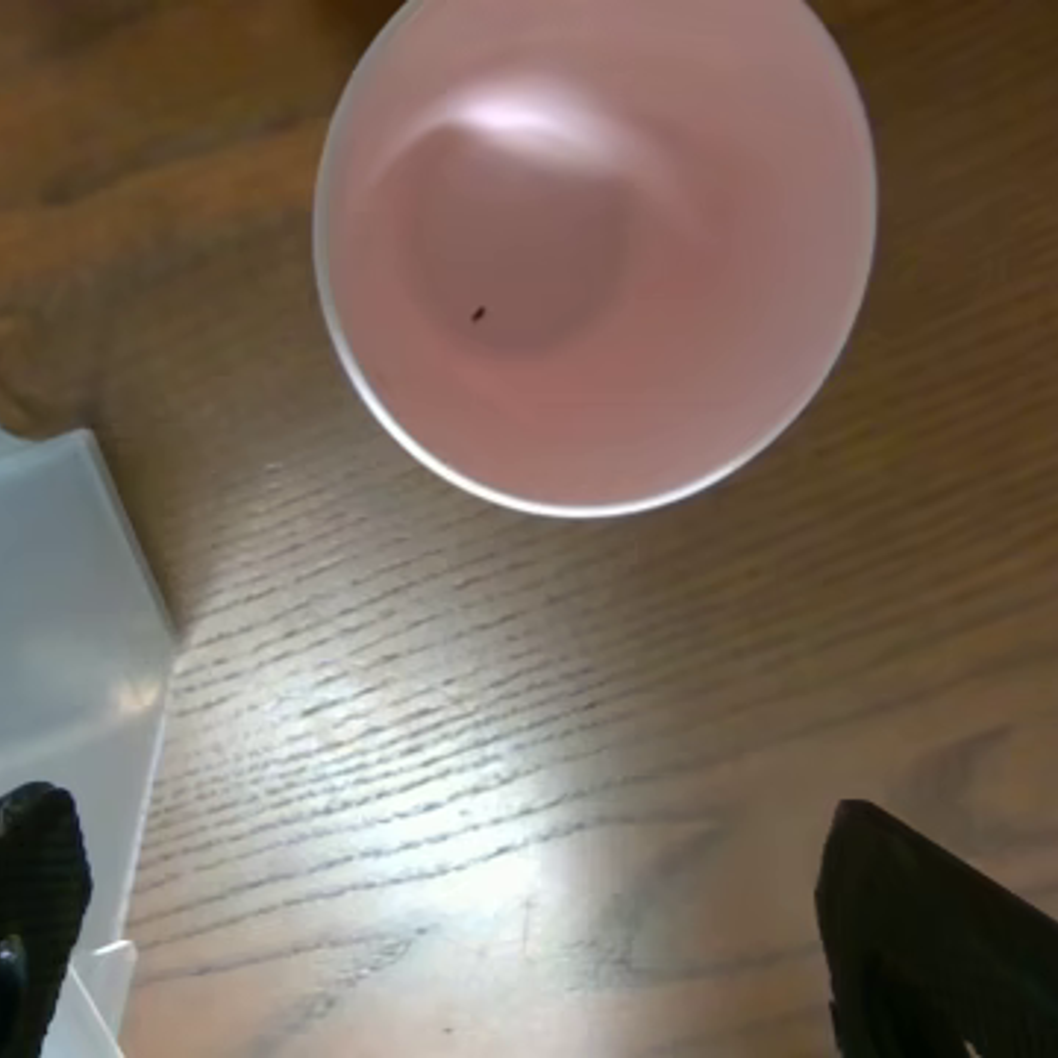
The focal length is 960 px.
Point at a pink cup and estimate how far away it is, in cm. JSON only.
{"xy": [601, 186], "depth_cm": 20.5}
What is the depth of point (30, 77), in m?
0.193
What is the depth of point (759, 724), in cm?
24.5
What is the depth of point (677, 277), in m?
0.212
